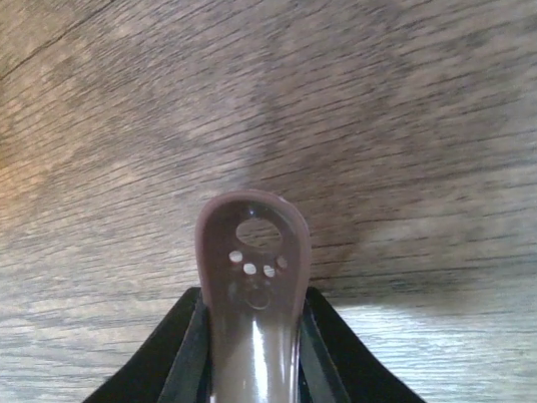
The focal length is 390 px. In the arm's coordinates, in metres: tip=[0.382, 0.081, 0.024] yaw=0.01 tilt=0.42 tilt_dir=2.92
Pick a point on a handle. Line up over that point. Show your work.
Handle: pixel (253, 259)
Going straight down, the gripper lands at: (252, 309)
Offset right in the picture ≈ 0.000 m
Offset up in the picture ≈ 0.014 m
Picture right, in the arm's axes = (cos(yaw), sin(yaw)) = (cos(0.01), sin(0.01)) = (1.000, 0.010)
Picture up, in the arm's axes = (-sin(yaw), cos(yaw)) = (-0.010, 1.000)
Move = offset right · picture right + offset up · picture up = 0.000 · (1.000, 0.010) + 0.014 · (-0.010, 1.000) = (0.000, 0.014) m
Target = tip + move = (0.382, 0.081) + (0.000, 0.014) = (0.382, 0.095) m
Length of the move = √(0.000² + 0.014²) = 0.014 m
Already lined up (within 0.02 m)? 0.014 < 0.02, so yes
